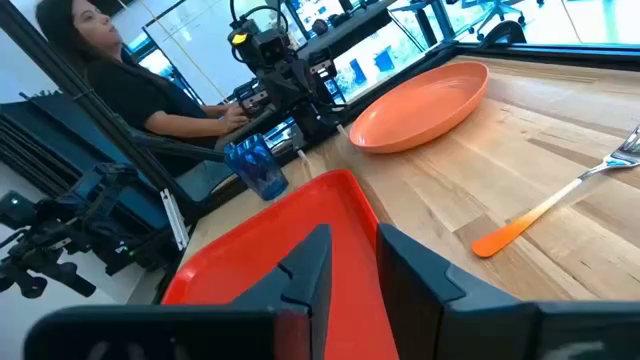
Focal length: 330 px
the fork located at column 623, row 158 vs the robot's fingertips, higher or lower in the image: Higher
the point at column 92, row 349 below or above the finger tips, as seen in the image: Below
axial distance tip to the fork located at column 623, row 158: 18 cm
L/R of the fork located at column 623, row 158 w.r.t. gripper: Right
